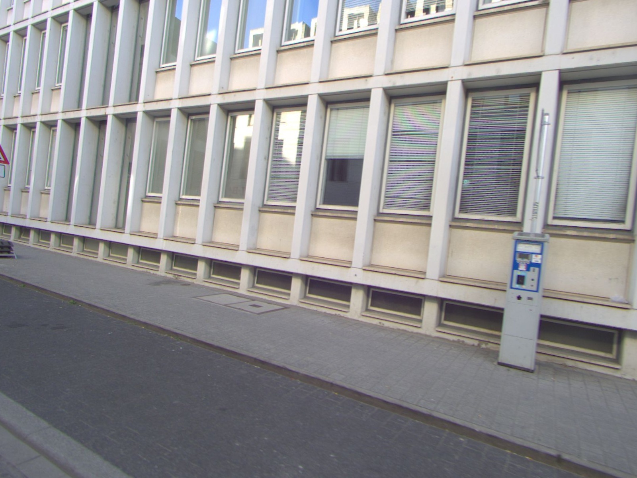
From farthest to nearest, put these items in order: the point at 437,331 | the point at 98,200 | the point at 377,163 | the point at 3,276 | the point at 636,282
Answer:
1. the point at 98,200
2. the point at 3,276
3. the point at 377,163
4. the point at 437,331
5. the point at 636,282

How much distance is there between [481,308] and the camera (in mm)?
5958

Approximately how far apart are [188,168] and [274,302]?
416 cm

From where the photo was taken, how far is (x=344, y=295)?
7.17m

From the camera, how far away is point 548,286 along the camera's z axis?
5.47 meters

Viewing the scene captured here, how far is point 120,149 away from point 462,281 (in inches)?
379

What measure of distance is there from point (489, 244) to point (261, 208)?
445 centimetres

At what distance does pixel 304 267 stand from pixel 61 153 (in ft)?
31.1

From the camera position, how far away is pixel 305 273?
7248 millimetres

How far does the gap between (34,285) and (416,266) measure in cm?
672

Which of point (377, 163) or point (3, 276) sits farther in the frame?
point (3, 276)

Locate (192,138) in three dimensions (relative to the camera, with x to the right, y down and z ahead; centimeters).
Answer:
(-307, -237, 973)

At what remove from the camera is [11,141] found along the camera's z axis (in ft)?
47.0

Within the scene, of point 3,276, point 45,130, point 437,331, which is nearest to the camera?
point 437,331

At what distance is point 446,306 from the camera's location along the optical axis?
622cm

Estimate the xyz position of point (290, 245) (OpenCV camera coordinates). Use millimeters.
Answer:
(-542, 123, 7792)

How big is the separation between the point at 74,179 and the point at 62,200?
1310 millimetres

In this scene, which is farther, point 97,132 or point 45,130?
point 45,130

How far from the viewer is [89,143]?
11.5 m

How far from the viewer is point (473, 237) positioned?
6.03 m

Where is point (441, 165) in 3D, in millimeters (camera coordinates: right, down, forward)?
(1917, -1099, 6115)

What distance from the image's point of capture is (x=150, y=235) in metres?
9.77

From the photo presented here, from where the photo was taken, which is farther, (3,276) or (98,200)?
(98,200)
